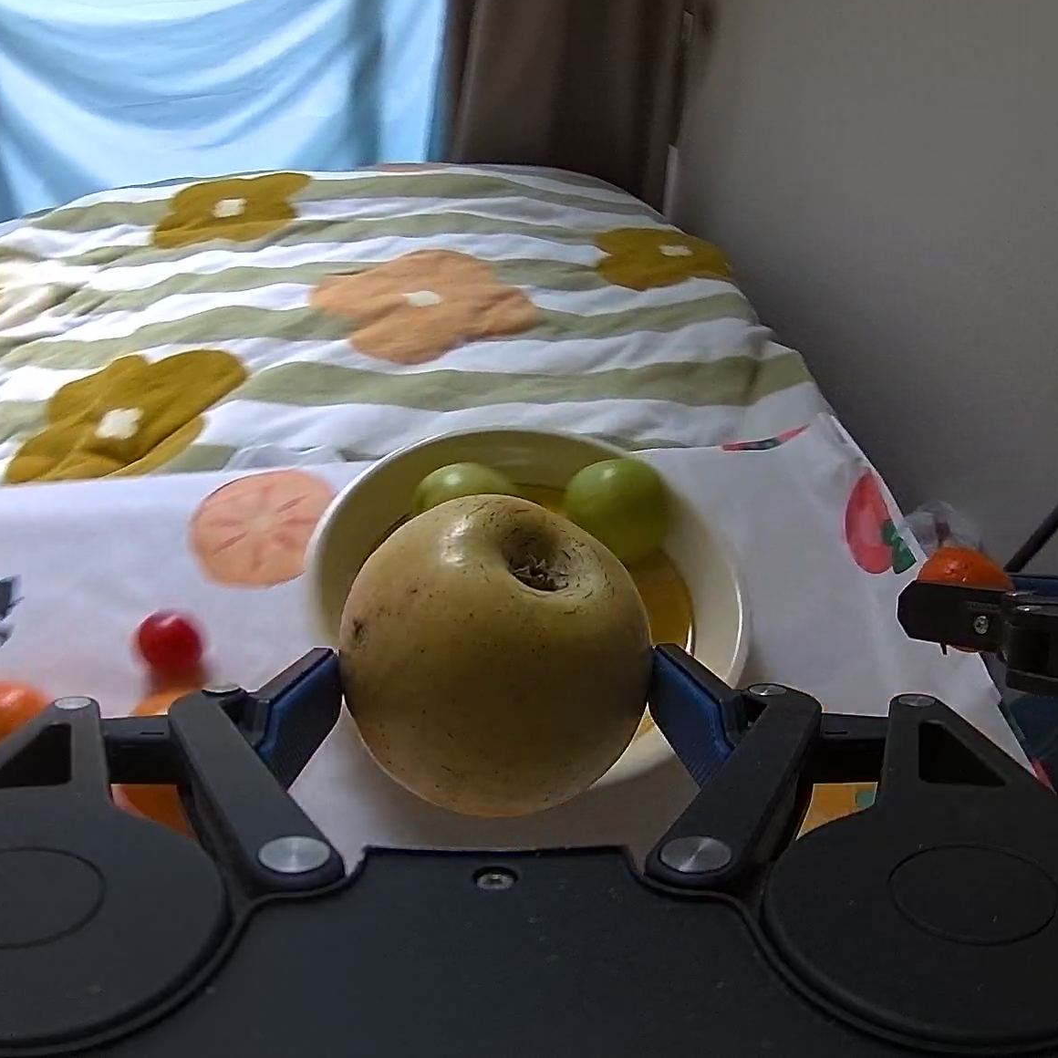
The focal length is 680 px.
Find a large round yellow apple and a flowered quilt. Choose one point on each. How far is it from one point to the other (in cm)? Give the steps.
Large round yellow apple: pixel (494, 631), depth ≈ 11.8 cm
Flowered quilt: pixel (271, 318), depth ≈ 81.1 cm
Offset across the image ≈ 38.6 cm
Depth offset = 81.1 − 11.8 = 69.3 cm
Straight-line distance = √(offset across the image² + depth offset²) = √(38.6² + 69.3²) = 79.3 cm
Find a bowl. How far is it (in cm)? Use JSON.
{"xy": [372, 503], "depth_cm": 33.4}
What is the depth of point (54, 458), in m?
0.642
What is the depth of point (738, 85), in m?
1.054
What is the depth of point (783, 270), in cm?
106.9
